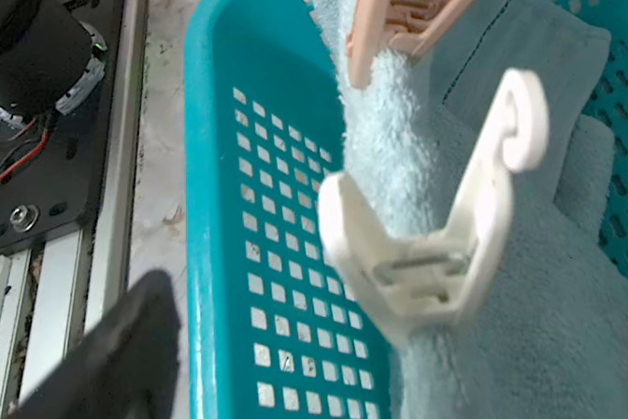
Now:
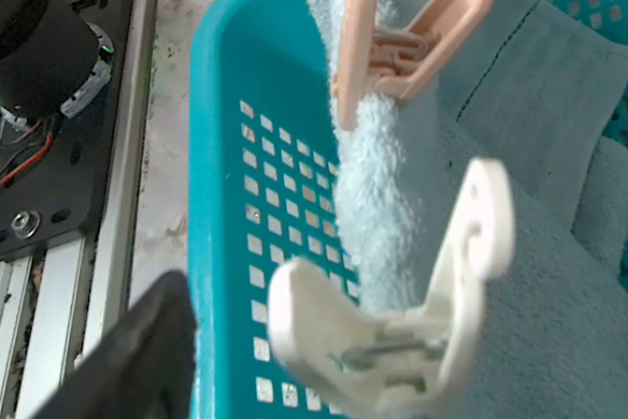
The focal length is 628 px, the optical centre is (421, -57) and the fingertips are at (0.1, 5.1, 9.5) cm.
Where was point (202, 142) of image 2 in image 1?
[197, 128]
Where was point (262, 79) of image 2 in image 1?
[254, 67]
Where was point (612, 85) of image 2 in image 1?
[591, 66]
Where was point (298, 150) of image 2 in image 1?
[290, 135]
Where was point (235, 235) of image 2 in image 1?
[231, 216]
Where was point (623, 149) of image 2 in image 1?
[602, 125]
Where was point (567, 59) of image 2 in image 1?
[549, 41]
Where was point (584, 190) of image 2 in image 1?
[565, 164]
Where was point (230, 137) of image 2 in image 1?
[224, 122]
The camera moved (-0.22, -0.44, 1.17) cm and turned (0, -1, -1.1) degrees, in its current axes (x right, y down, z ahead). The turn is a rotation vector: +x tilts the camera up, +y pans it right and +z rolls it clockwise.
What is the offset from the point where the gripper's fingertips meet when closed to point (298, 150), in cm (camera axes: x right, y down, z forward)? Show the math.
Same point in image 1: (290, 135)
Lens distortion: small
Without the rotation = (290, 135) rotated by (0, 1, 1.1) degrees = (298, 132)
Shift in y = 132 - 150 = -18 px
Pixels from centre = 132 - (-57) = 189 px
Depth = (focal length * move down - pixels from centre * move ahead) / shift = (628 * (-0.44) - 189 * 1.17) / (-18) = (-276.32 - 221.13) / (-18) = -497.45 / (-18) = 27.6 cm
Right of the camera ~ -5.4 cm
Down from the camera ~ 8.5 cm
Offset = (right, down, depth) - fingertips = (-5.4, 8.5, 27.6) - (0.1, 5.1, 9.5) = (-5.5, 3.4, 18.1) cm
Would the fingertips close on that exact spot? no
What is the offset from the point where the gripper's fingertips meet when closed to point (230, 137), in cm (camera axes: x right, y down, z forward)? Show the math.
Same point in image 1: (224, 122)
Lens distortion: small
Without the rotation = (224, 122) rotated by (0, 1, 1.1) degrees = (233, 117)
Shift in y = 117 - 137 = -20 px
Pixels from centre = 117 - (-57) = 174 px
Depth = (focal length * move down - pixels from centre * move ahead) / shift = (628 * (-0.44) - 174 * 1.17) / (-20) = (-276.32 - 203.58) / (-20) = -479.9 / (-20) = 24.0 cm
Right of the camera ~ -7.3 cm
Down from the camera ~ 6.9 cm
Offset = (right, down, depth) - fingertips = (-7.3, 6.9, 24.0) - (0.1, 5.1, 9.5) = (-7.4, 1.8, 14.5) cm
Would the fingertips close on that exact spot? no
